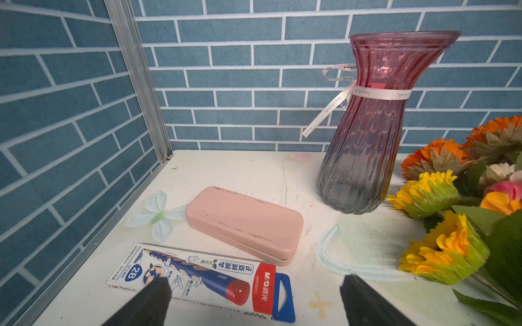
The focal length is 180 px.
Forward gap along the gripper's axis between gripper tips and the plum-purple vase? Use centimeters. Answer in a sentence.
The approach depth from the fingertips to the plum-purple vase is about 14.4 centimetres.
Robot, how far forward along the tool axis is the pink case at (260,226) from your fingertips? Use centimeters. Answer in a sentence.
Along the tool axis, the pink case sits beyond the tool tip by 11.8 centimetres.
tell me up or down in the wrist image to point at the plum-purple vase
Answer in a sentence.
Seen from the hand camera, aiming at the plum-purple vase calls for a shift up.
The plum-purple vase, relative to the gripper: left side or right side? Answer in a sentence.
Relative to the gripper, the plum-purple vase is on the right.
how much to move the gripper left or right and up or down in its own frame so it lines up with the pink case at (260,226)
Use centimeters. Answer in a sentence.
In the gripper frame, pointing the fingers straight at the pink case at (260,226) calls for a shift of 0.6 centimetres to the right and 7.4 centimetres down.
